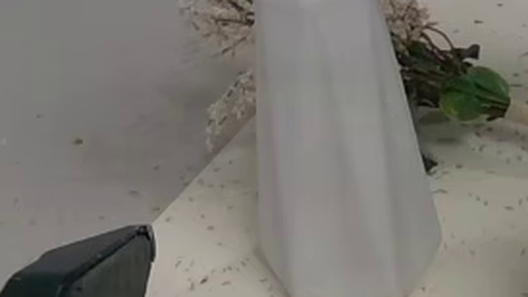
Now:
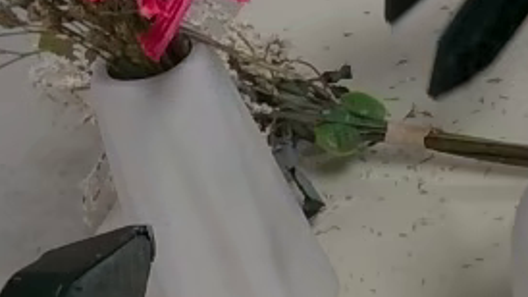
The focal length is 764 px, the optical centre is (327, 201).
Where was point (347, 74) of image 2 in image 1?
[475, 54]
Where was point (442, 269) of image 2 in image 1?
out of view
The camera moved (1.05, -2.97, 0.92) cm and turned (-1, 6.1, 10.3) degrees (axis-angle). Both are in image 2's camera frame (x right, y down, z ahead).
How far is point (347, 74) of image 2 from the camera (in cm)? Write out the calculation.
Same point in image 1: (475, 54)
Lens distortion: small
With the camera's turn undone = (475, 54) rotated by (1, -6.1, -10.3) degrees = (363, 26)
Parallax in y = 26 − 74 = -48 px
Pixels from centre = 26 − 201 = -175 px
Depth = (focal length × move down − pixels from centre × move ahead) ÷ parallax = (764 × (-2.97) − (-175) × 0.92) ÷ (-48) = (-2269.08 − (-161)) ÷ (-48) = -2108.08 ÷ (-48) = 43.9 cm
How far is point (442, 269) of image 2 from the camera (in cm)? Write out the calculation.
Same point in image 1: out of view, so can't triangulate
Depth ≈ 32.0 cm
